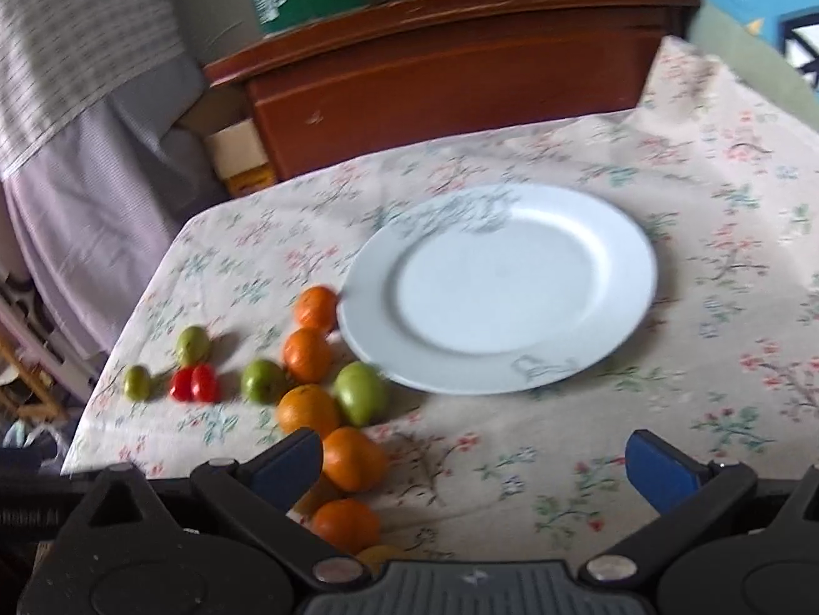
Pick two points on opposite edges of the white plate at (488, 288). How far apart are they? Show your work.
Physical span ≈ 20.1 cm
Edges: (340, 304), (656, 274)
Span in pixels = √((656 - 340)² + (304 - 274)²) = 317 px
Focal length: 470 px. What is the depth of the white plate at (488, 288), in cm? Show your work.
Distance from the camera = focal length · physical span / span in pixels = 470 · 20.1 / 317 = 29.8 cm
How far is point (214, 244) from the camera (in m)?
0.426
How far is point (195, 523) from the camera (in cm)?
7.7
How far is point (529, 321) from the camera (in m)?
0.271
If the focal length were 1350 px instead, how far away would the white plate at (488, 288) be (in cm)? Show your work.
Distance from the camera = focal length · physical span / span in pixels = 1350 · 20.1 / 317 = 85.6 cm
